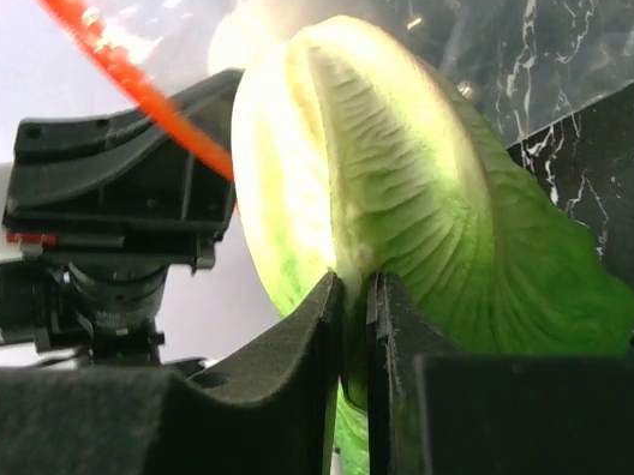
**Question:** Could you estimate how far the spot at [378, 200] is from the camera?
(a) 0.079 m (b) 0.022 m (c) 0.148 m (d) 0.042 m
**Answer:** c

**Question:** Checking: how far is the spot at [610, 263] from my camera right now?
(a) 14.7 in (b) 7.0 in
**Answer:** a

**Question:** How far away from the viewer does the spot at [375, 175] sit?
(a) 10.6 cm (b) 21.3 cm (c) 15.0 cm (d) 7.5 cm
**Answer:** c

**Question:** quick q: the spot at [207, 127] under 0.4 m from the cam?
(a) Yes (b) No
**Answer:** a

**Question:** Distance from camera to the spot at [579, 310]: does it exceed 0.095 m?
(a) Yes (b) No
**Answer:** a

